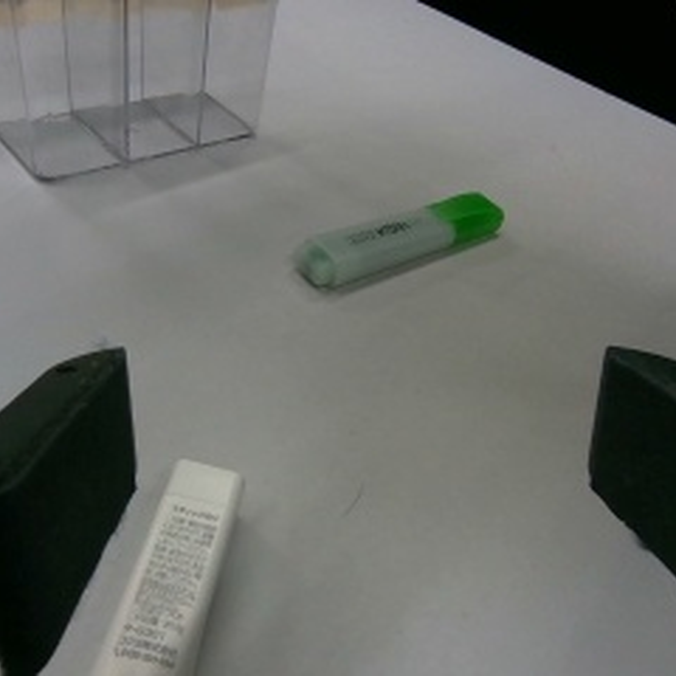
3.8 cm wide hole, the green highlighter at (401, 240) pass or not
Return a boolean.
true

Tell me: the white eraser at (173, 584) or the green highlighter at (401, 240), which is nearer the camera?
the white eraser

